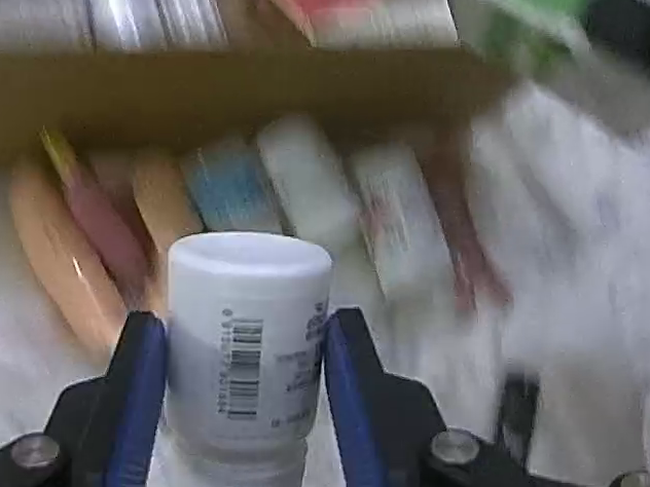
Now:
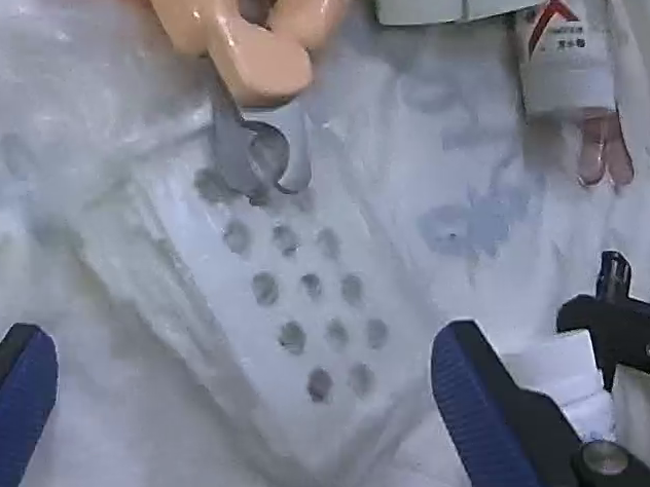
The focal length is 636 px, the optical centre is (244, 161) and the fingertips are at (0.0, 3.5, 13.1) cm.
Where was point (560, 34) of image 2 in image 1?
[387, 233]
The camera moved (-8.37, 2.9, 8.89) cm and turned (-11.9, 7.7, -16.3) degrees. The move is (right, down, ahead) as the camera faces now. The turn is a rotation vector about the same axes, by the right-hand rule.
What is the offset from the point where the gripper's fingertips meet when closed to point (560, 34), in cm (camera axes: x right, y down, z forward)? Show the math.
Same point in image 1: (387, 233)
Lens distortion: too large to triangulate
Depth ≈ 19.2 cm
Right of the camera ≈ 10.6 cm
Down from the camera ≈ -4.3 cm
Offset = (right, down, depth) − fingertips = (10.6, -4.3, 19.2) − (0.0, 3.5, 13.1) = (10.6, -7.8, 6.1) cm
Would the fingertips close on that exact spot? no
